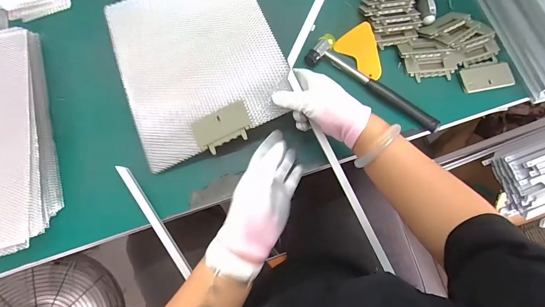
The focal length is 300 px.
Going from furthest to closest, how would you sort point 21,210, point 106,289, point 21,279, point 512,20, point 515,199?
point 106,289, point 21,279, point 515,199, point 512,20, point 21,210

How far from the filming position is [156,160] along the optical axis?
463mm

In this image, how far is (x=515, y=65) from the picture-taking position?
0.509 m

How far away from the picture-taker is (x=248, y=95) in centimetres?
45.5

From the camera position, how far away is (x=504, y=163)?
60.7cm

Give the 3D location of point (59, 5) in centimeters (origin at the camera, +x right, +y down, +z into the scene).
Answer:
(-39.5, -27.5, 57.5)

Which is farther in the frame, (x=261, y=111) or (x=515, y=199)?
(x=515, y=199)

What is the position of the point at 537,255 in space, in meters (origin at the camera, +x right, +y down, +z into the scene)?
(0.253, 0.098, 0.280)

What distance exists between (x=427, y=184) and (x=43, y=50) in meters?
0.647

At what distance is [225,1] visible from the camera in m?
0.514

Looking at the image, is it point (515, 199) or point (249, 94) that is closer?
point (249, 94)

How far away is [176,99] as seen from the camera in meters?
0.476

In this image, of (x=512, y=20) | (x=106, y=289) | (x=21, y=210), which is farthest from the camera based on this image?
(x=106, y=289)

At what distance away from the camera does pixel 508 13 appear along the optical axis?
505 mm

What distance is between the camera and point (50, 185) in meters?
0.457

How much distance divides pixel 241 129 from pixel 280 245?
0.838 ft

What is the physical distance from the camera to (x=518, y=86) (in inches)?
19.98

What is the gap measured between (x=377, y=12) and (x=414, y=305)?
1.507ft

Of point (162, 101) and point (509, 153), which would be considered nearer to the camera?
point (162, 101)

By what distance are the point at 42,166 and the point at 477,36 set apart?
0.722 metres

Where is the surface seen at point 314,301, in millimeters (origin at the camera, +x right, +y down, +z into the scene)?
(45, 157, 316)

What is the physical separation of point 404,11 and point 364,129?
28.3cm

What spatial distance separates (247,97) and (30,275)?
84.7 cm
